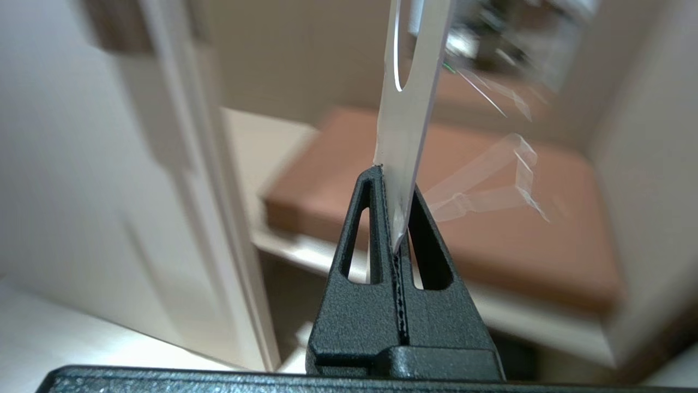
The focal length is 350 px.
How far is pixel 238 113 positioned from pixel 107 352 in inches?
31.30

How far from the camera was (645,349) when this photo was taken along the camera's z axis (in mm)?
555

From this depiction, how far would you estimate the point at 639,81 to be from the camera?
2.381 ft

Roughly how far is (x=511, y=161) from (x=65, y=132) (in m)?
0.877

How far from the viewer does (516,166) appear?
821mm

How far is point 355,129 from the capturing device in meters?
0.925

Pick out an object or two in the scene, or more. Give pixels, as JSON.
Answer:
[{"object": "thin card", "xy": [406, 125]}]

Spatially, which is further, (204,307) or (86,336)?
(86,336)

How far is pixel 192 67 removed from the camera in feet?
1.383

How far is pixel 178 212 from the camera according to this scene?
23.45 inches

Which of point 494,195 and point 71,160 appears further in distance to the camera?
point 494,195

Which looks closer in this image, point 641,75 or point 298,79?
point 641,75

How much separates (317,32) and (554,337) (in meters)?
0.876

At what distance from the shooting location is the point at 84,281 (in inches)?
36.10

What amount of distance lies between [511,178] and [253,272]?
589 millimetres

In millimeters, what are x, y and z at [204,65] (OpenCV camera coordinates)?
(-182, -162, 436)

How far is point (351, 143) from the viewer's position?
0.876 metres

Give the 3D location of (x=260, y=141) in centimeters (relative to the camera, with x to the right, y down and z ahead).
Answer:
(-26.8, -16.4, 104.6)
